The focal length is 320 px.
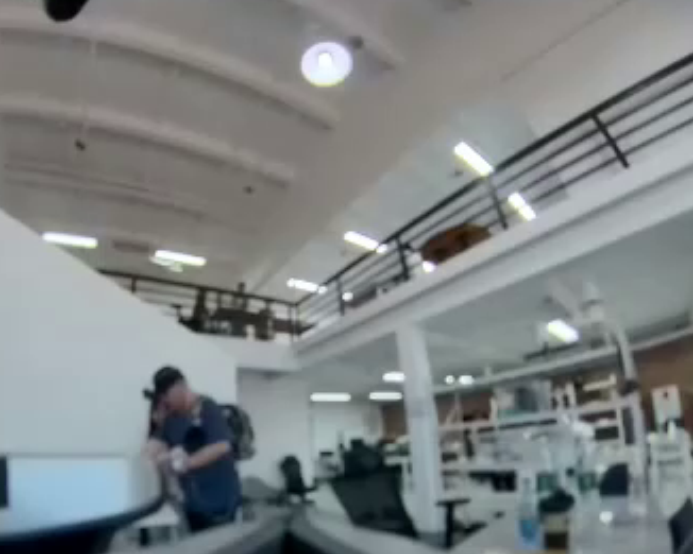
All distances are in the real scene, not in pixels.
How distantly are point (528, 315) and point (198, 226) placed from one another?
666.9cm

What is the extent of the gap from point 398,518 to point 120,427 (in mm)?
2189

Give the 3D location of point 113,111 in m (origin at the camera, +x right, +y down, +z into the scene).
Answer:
(-3.705, -3.084, 4.537)

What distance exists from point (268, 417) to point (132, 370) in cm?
390.8

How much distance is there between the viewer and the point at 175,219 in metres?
6.68

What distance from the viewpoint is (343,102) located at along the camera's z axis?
5623mm

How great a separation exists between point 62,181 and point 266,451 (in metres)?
6.66

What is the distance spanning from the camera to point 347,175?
5.44 metres

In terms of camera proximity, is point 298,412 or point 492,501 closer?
point 492,501

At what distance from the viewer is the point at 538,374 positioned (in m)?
2.72

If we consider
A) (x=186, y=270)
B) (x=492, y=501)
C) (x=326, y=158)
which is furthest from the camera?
(x=186, y=270)

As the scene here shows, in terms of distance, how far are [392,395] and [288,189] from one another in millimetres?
5322

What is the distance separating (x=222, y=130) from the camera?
553.1 centimetres

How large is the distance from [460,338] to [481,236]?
169.8 cm

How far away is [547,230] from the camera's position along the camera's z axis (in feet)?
8.62

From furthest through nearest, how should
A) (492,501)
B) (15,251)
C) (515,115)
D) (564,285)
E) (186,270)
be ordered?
(186,270)
(515,115)
(564,285)
(492,501)
(15,251)

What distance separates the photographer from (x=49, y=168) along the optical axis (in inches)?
183.07

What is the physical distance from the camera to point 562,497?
25.84 inches

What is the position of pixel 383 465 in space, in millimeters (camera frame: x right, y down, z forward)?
(281, 1192, 1827)

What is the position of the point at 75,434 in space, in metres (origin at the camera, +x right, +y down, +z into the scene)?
(-1.982, 1.054, 1.611)

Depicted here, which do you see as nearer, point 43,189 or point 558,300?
point 558,300

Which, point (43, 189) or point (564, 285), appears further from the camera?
point (43, 189)

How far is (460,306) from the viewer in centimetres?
327.5
